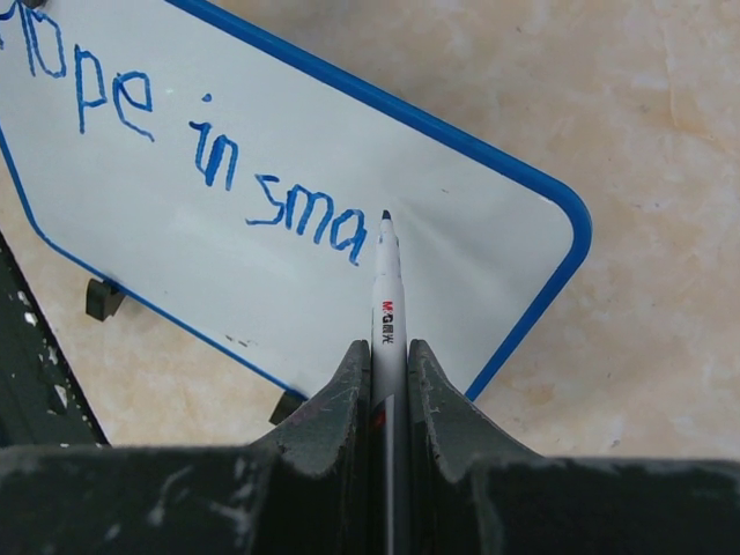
Question: How far is the surface at column 93, row 267 from me, looking through this camera? [inches] Leave out the unit.
Answer: 13.5

Question: What's the camera depth reading for the surface at column 347, row 363? [inches] Leave out the unit.
Answer: 4.6

Question: How far into the scene is the surface at column 4, row 209, counting from the camera? [inches] Leave out the unit.
Answer: 15.5

Question: At what distance from the camera does the surface at column 441, row 340 appear? [inches] Leave out the unit.
Answer: 8.8

